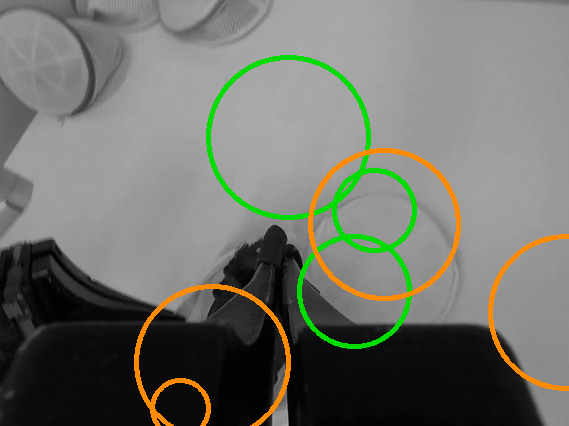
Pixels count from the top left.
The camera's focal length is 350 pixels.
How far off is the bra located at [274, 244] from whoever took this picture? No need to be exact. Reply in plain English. The depth is 145 millimetres.
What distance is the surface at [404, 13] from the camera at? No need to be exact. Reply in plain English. I'd say 504 millimetres.
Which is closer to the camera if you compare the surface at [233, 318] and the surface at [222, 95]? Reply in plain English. The surface at [233, 318] is in front.
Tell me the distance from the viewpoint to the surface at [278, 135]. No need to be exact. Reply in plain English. The camera is 475 millimetres from the surface at [278, 135].
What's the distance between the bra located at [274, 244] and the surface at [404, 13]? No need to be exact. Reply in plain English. Around 506 millimetres, point to point.
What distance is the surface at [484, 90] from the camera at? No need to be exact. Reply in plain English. Roughly 434 millimetres from the viewpoint.
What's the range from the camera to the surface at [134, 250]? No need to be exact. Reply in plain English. Looks like 460 millimetres.
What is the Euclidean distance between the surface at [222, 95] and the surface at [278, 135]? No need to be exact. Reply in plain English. Looks like 120 millimetres.
